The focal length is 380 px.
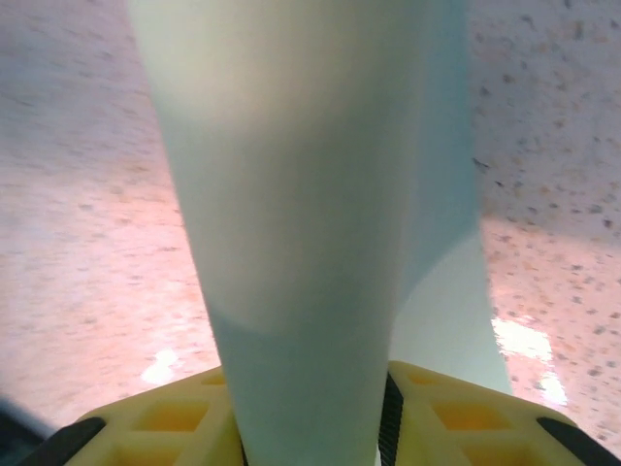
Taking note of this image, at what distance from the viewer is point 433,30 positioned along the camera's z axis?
0.390ft

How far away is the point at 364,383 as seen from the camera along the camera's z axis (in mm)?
64

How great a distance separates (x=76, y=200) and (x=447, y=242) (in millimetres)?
192

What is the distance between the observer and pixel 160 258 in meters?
0.194

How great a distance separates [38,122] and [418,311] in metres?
0.213

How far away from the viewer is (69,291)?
23.3 cm

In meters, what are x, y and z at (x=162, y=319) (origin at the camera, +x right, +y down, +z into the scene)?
(-0.082, 0.046, 0.208)

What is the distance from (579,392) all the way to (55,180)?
0.864 feet

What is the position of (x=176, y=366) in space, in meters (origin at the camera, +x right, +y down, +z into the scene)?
(-0.078, 0.074, 0.216)

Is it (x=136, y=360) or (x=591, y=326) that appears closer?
(x=591, y=326)

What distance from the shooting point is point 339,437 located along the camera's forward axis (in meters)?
0.068

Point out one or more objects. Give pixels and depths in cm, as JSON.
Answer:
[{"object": "curved sheet", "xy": [292, 194], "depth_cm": 4.7}]

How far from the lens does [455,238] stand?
0.446ft

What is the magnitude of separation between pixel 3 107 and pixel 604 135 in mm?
275

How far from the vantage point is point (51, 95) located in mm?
189

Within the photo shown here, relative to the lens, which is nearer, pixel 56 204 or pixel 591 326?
pixel 591 326

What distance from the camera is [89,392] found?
25.9 centimetres

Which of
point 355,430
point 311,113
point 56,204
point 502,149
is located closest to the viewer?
point 311,113
